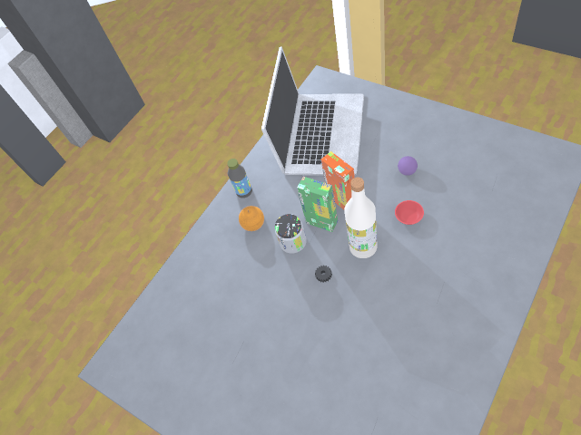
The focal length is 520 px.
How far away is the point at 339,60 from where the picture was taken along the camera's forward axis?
2831 millimetres

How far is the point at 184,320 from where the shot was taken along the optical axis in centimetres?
140.5

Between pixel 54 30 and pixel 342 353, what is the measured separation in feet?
7.080

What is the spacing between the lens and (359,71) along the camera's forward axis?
2832 mm

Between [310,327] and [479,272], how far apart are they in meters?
0.459

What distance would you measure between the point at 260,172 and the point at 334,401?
0.726 metres

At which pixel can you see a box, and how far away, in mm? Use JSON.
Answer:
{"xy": [338, 178], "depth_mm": 1383}

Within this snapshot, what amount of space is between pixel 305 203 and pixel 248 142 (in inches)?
62.99

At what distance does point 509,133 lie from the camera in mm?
1556

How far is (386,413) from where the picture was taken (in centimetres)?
119.6

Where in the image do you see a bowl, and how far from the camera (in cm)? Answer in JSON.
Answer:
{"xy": [408, 212], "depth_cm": 146.4}

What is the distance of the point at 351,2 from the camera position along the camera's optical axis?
2486mm

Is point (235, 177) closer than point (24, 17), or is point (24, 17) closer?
point (235, 177)

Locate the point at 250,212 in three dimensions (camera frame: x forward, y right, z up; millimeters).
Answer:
(1474, -113, 14)

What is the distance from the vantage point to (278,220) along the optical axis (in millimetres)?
1409

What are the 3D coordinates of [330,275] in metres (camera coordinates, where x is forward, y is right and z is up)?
(1.391, 0.108, -0.156)

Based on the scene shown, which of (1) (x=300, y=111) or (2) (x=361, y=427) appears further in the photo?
(1) (x=300, y=111)

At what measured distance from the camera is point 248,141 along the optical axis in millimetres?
2938

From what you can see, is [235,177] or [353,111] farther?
[353,111]

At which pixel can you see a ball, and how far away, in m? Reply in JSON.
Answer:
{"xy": [408, 165], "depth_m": 1.492}
